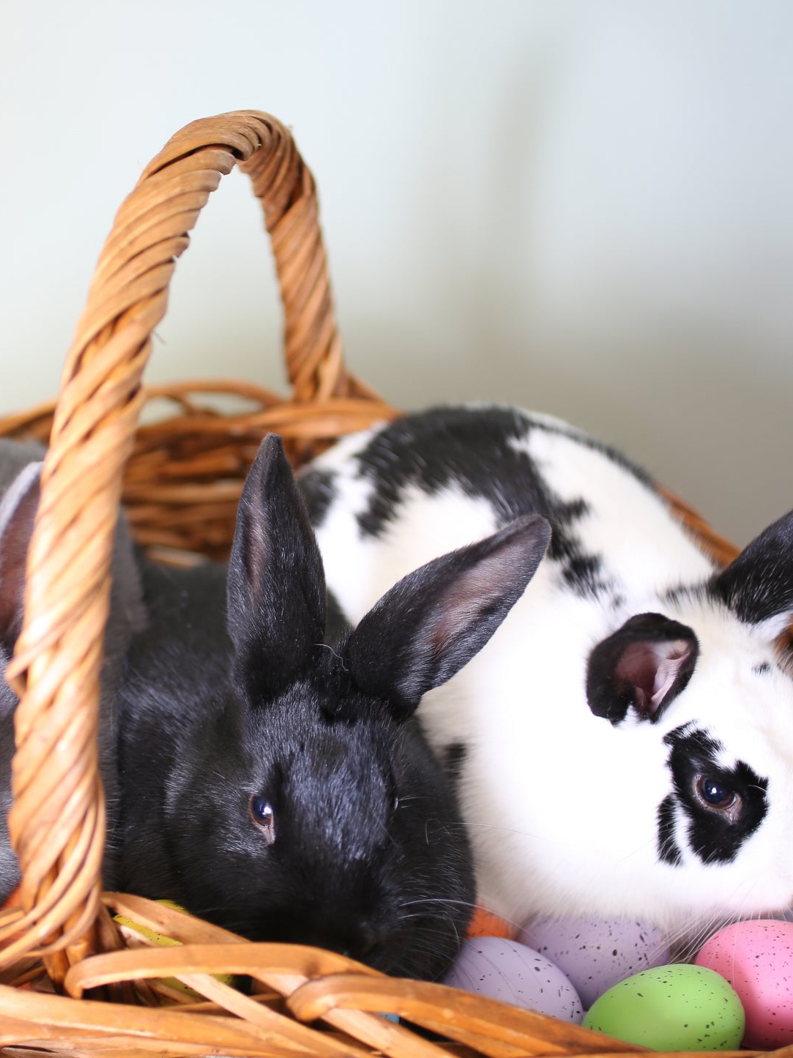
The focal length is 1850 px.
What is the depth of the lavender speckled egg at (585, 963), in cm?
73.6
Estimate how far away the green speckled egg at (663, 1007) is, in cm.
66.3
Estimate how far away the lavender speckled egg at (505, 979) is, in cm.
70.5
